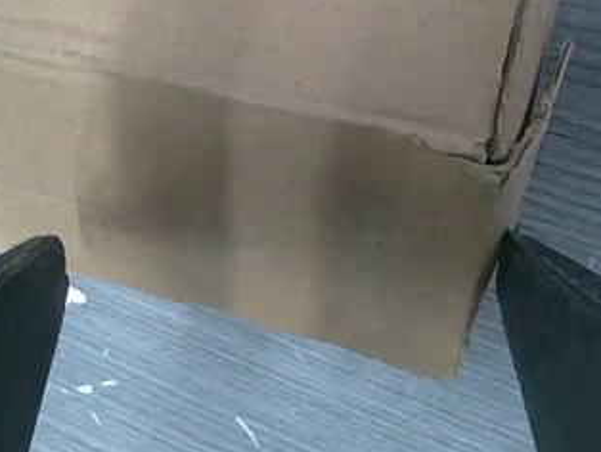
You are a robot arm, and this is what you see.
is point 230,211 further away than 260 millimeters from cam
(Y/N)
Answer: N
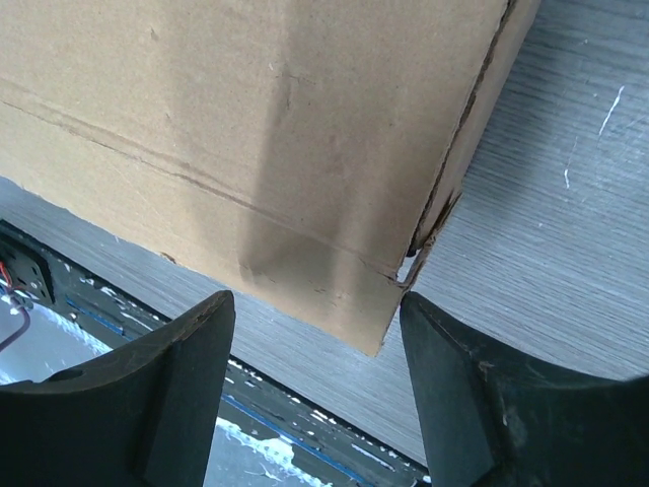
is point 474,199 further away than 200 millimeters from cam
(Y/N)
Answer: N
